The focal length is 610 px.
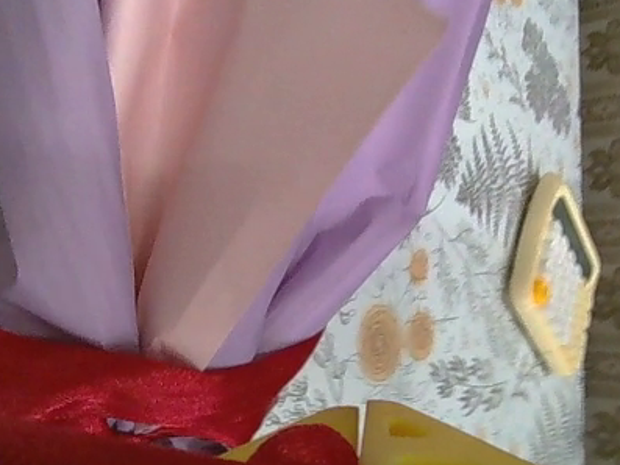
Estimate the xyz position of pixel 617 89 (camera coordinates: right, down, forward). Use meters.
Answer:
(0.343, -0.159, 0.651)

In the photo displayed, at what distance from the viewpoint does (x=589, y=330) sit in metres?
0.639

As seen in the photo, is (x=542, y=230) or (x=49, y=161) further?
(x=542, y=230)

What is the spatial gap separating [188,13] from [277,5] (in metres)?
0.031

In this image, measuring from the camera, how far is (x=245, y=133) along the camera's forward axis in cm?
13.2

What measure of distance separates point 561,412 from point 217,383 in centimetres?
44.9

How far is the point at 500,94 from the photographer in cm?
45.0

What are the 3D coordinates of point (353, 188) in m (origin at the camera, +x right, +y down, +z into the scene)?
(0.014, -0.014, 0.192)

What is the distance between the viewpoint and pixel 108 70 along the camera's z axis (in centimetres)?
13.1

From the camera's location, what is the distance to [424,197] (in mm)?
204

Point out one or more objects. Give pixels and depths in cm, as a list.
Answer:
- pale yellow rectangular calculator (555,278): 44.9 cm

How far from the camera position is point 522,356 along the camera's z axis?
0.457 m

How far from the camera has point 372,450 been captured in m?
0.075

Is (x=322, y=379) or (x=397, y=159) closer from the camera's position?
(x=397, y=159)

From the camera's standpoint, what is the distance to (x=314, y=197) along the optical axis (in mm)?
125

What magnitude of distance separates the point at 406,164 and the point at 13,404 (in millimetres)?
128

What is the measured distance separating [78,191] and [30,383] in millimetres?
42

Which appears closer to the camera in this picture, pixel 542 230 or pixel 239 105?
pixel 239 105
